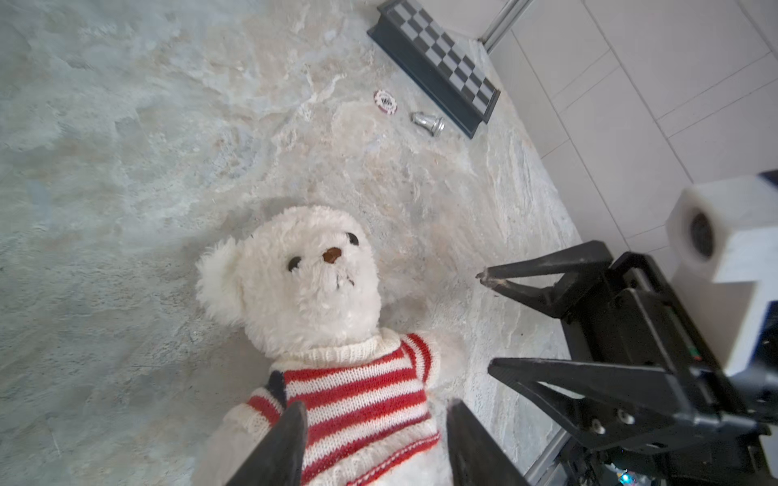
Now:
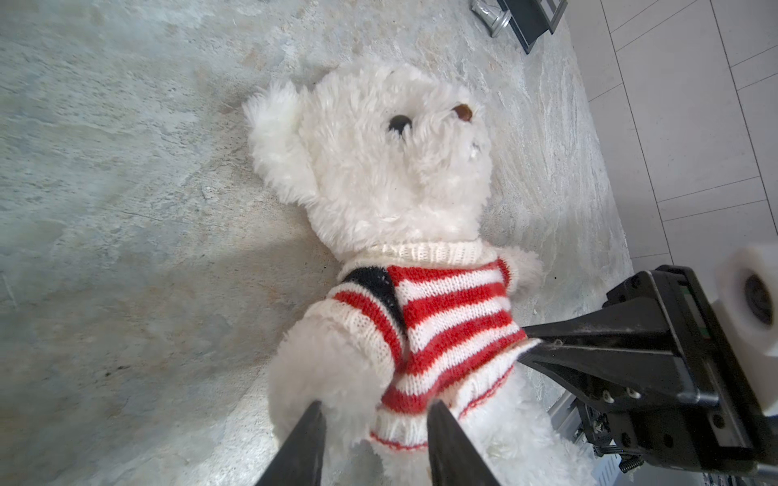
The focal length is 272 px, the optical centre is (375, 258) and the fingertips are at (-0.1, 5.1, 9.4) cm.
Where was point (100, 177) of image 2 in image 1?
[117, 344]
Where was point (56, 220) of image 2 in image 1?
[87, 383]
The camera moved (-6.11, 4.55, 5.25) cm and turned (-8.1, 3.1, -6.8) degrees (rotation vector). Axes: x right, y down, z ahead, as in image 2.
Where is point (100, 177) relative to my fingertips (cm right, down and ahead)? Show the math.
Match in image 1: (117, 344)
Lens distortion: small, but non-square pixels can throw off triangulation
Estimated depth ~ 13.6 cm
Right of the camera ~ -13.8 cm
Down from the camera ~ -3.9 cm
Offset = (right, down, depth) - fingertips = (-13.8, -3.9, 13.6) - (-0.1, 5.1, 9.4) = (-13.7, -9.0, 4.2) cm
Between the fingers? no
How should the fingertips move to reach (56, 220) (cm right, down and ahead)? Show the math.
Match in image 1: (87, 383)
Lens distortion: small, but non-square pixels can throw off triangulation
Estimated depth ~ 12.5 cm
Right of the camera = (x - centre x) * depth / focal length = (56 - 375) * 12.5 / 272 = -14.7 cm
Down from the camera = (y - centre y) * depth / focal length = (220 - 258) * 12.5 / 272 = -1.7 cm
Offset = (right, down, depth) - fingertips = (-14.7, -1.7, 12.5) - (-0.1, 5.1, 9.4) = (-14.6, -6.8, 3.1) cm
Between the fingers? no
